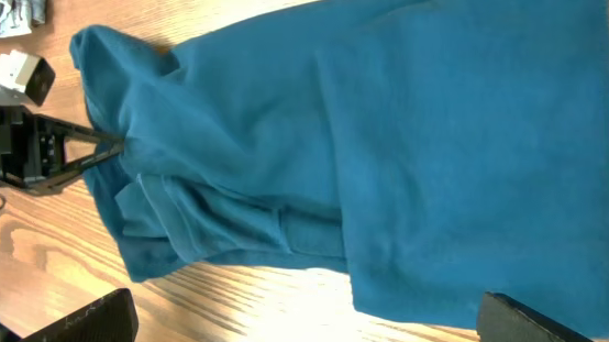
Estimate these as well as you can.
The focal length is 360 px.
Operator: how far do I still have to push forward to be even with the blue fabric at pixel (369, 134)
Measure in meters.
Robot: 0.137 metres
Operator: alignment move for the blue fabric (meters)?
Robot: right 0.033 metres and up 0.004 metres
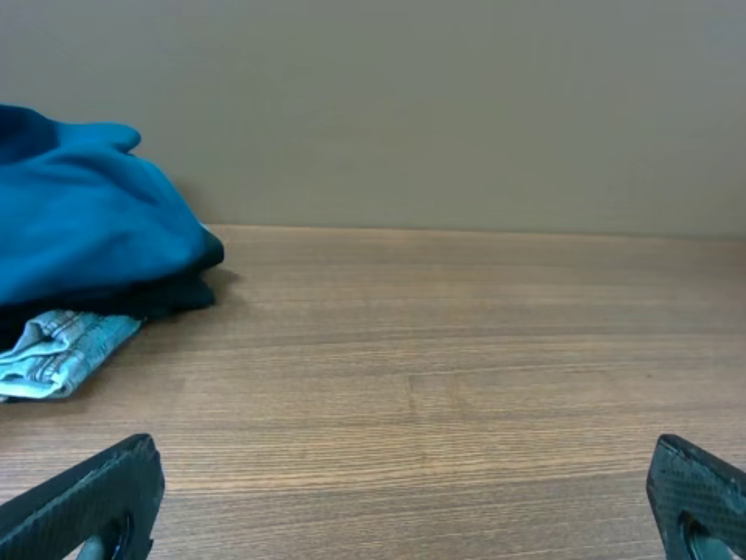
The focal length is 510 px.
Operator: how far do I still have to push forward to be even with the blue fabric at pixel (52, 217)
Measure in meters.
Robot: 0.256 metres
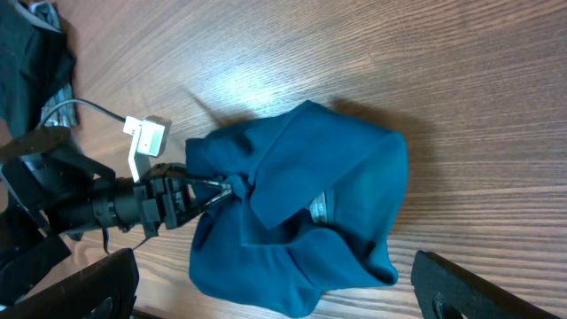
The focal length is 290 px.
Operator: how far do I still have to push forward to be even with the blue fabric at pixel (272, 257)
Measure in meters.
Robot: 0.179 metres
